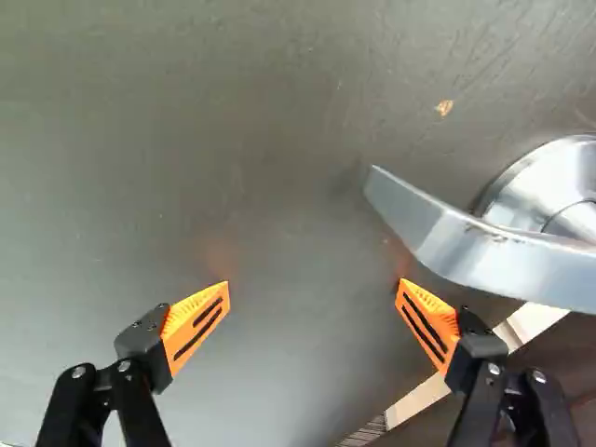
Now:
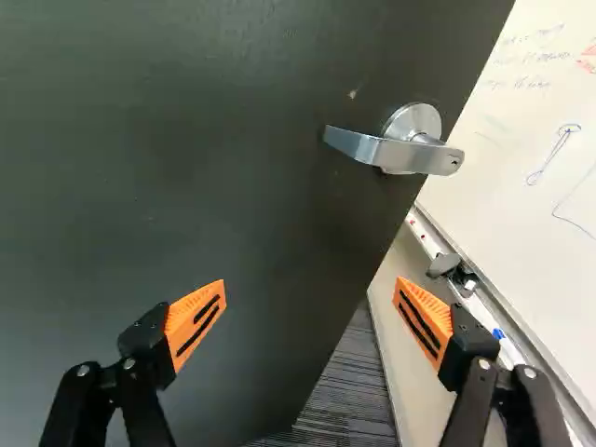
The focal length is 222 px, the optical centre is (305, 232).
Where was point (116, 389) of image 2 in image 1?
on the gripper
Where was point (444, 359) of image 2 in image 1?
on the gripper
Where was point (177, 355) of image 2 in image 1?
on the gripper
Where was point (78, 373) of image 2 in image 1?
on the gripper
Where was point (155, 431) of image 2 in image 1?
on the gripper
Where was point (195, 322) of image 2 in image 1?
on the gripper
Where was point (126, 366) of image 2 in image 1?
on the gripper
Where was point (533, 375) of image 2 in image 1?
on the gripper
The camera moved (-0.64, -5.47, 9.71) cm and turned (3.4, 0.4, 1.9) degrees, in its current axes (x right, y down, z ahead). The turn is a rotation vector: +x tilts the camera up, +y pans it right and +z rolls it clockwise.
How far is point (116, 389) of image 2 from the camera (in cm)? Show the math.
Same point in image 1: it moves with the camera, so can't triangulate
Depth by eye: about 10.1 cm
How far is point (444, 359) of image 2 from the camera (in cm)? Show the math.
Same point in image 1: it moves with the camera, so can't triangulate
Depth by eye: about 11.7 cm
